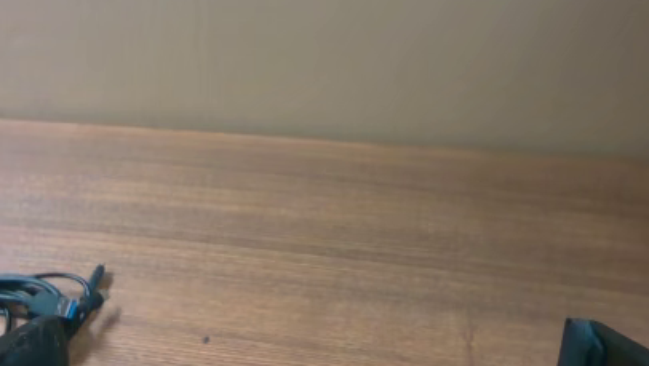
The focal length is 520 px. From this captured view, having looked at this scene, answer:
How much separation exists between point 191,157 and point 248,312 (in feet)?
0.87

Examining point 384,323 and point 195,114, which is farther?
point 195,114

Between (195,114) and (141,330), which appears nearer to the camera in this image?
(141,330)

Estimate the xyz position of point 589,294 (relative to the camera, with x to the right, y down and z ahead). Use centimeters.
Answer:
(20.0, 8.4, 39.7)

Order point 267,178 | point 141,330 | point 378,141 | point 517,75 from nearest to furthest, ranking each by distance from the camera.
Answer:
1. point 141,330
2. point 267,178
3. point 517,75
4. point 378,141

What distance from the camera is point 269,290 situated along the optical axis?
393mm

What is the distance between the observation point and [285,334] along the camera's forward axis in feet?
1.16

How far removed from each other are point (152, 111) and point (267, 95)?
0.15 meters

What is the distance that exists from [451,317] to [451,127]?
310 millimetres

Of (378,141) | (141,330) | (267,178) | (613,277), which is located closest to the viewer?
(141,330)

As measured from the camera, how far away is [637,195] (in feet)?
1.75

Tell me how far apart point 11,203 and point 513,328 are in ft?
1.49

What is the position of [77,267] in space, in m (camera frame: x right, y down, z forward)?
(-0.195, 0.067, 0.410)

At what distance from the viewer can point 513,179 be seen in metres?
0.56

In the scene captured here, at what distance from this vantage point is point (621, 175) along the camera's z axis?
0.57m

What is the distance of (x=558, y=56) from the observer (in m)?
0.58

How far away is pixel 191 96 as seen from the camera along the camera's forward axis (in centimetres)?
64.6

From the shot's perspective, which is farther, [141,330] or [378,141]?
[378,141]

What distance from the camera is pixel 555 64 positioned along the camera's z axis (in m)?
0.58

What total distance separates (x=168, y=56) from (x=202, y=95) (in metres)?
0.06

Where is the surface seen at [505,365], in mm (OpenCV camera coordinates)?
(115, 115, 336)

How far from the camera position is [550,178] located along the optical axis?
0.56 meters

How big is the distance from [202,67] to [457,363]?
1.483ft
